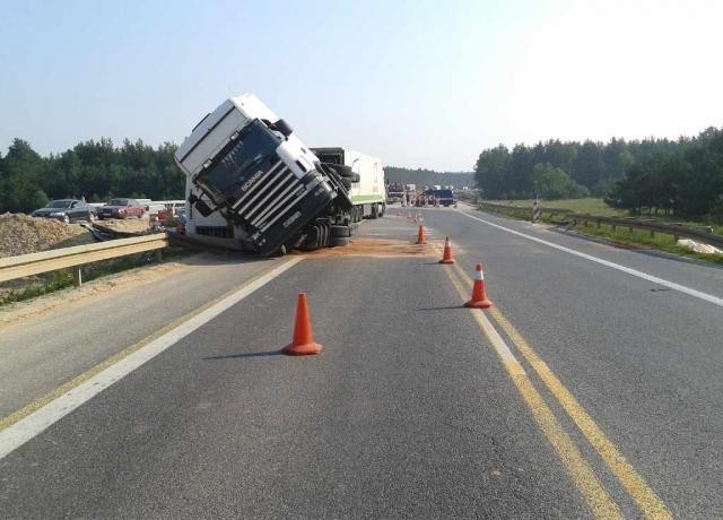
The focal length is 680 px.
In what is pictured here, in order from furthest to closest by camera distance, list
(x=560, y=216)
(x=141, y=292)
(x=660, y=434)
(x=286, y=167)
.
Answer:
(x=560, y=216) > (x=286, y=167) > (x=141, y=292) > (x=660, y=434)

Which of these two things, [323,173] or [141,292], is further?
[323,173]

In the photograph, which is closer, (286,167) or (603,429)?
(603,429)

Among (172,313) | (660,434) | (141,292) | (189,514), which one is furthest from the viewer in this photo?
(141,292)

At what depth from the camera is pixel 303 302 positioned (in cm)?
724

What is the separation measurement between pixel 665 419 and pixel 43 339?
6794 millimetres

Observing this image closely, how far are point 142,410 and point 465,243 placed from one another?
63.6 feet

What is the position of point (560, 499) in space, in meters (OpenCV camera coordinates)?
(1.10, 1.32, 3.75)

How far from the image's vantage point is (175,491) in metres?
3.87

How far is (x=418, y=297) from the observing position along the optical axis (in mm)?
11062

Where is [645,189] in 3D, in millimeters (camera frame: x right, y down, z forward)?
(33446, -8312, 79938)

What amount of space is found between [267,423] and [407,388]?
4.57 feet

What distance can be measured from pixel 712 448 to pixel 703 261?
15.3 meters

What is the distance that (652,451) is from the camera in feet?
14.5

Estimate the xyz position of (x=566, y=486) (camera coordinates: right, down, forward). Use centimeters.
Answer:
(118, 130, 390)

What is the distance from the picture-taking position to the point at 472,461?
14.0 feet

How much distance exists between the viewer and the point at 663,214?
251 feet

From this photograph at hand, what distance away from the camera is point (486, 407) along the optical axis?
17.5 feet

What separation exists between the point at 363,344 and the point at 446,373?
1.47 m

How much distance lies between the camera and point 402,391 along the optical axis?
18.9 feet

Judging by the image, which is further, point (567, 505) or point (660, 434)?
point (660, 434)

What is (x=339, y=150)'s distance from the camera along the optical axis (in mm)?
28234

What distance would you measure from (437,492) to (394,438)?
870 mm
